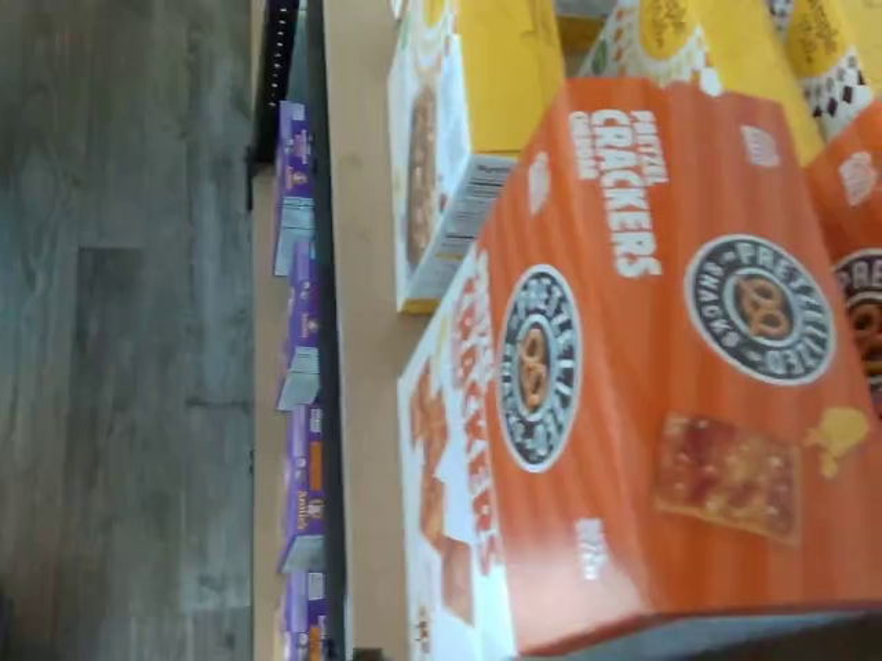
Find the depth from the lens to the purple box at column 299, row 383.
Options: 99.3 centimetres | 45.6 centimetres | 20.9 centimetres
99.3 centimetres
